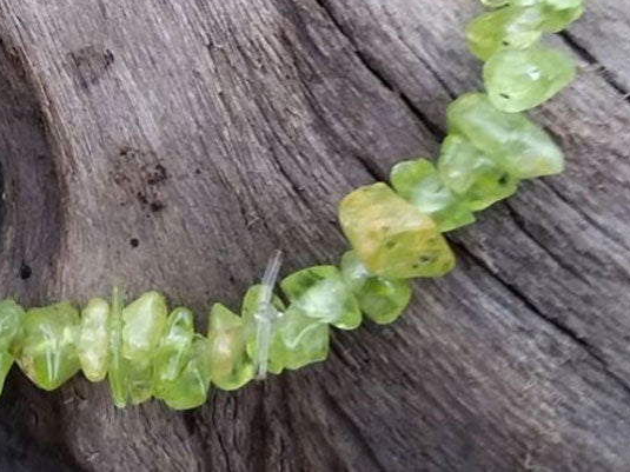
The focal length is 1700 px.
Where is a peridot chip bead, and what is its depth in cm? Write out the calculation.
Pixel: (505, 137)
Endpoints: (450, 102), (561, 171)
Size in pixels = √((561 − 450)² + (171 − 102)²) = 131 px
Physical size ≈ 1.0 cm
Distance from the camera = focal length × physical size ÷ size in pixels = 1700 × 1.0 ÷ 131 = 13.0 cm
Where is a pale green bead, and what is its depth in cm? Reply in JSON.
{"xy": [392, 234], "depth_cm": 13.3}
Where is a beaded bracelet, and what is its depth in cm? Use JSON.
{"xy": [369, 213], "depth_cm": 13.4}
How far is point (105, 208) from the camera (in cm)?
14.0
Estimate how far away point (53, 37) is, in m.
0.141
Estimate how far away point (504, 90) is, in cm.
13.4
